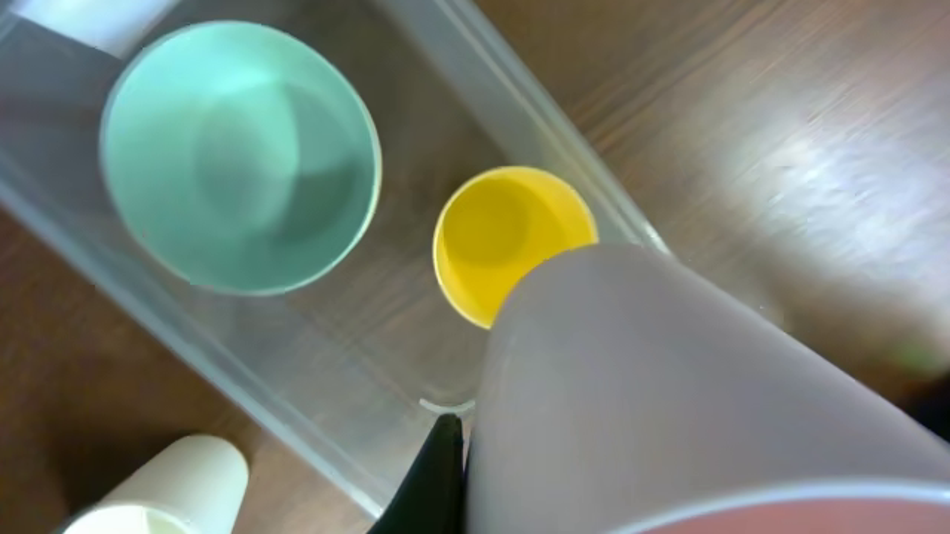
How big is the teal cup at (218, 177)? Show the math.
Physical size: about 12.0 cm
Opposite edges: (147, 249), (332, 65)
Apparent size = sqrt((332 - 147)^2 + (249 - 65)^2) = 261 px
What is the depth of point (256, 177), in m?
0.264
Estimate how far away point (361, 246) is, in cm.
30.1
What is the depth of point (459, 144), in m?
0.292
